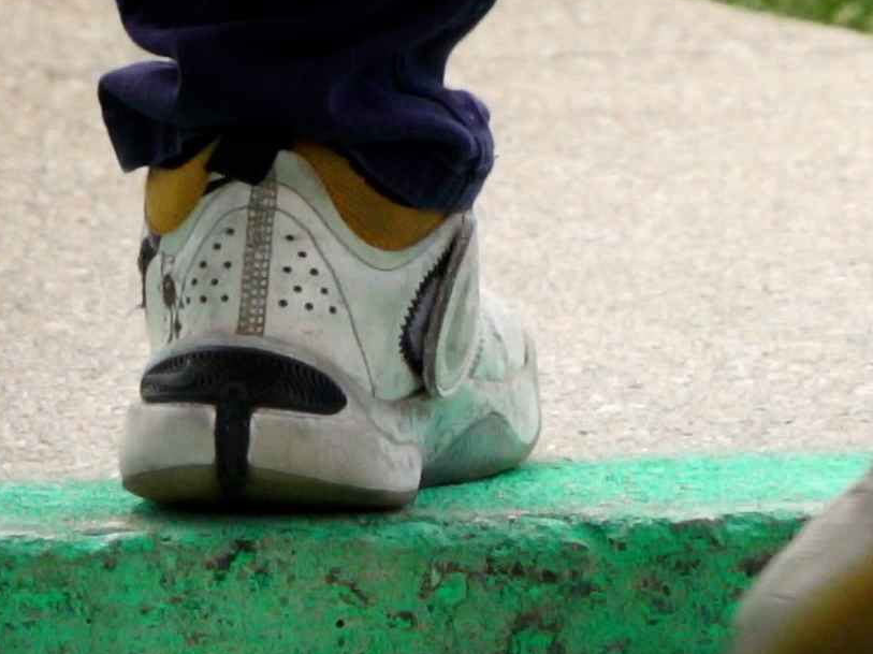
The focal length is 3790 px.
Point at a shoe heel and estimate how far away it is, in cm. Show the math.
Location: (258, 436)
Edges: (126, 416), (418, 463)
Apparent size = sqrt((418 - 126)**2 + (463 - 416)**2) = 296 px
True size ~ 9.6 cm
Depth = focal length * true size / apparent size = 3790 * 9.6 / 296 = 122.9 cm
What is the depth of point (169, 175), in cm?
125.8
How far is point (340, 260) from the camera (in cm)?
124.1
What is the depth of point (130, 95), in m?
1.243
